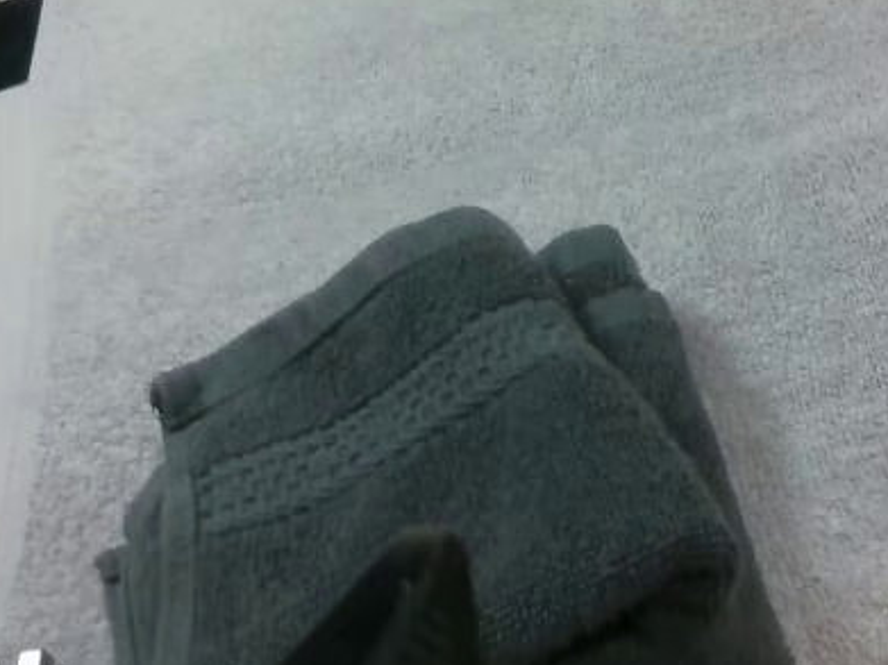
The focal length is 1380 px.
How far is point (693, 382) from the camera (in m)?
0.37
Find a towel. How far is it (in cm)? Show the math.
Pixel: (473, 386)
Endpoints: (107, 602), (712, 440)
Size in the image = √((712 - 107)² + (602 - 440)²) = 626 px
Physical size ≈ 17.3 cm
Distance from the camera = focal length × physical size / size in the image = 1380 × 17.3 / 626 = 38.1 cm
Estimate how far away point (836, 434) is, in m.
0.38
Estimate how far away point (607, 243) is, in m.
0.40
